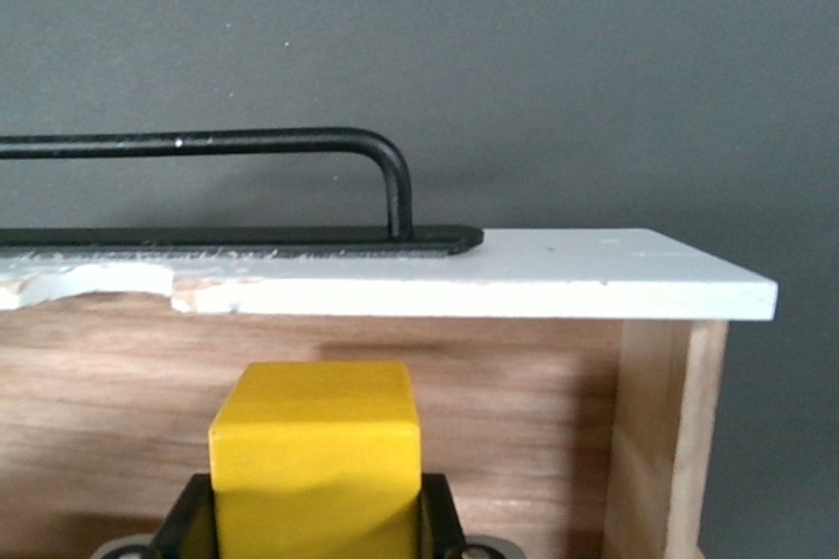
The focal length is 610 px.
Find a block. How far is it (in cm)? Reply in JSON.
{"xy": [315, 481], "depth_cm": 14.4}
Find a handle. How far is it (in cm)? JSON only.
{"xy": [144, 146], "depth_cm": 16.9}
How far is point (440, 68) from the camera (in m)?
0.30
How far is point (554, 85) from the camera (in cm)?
29.6
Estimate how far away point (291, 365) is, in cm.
18.0
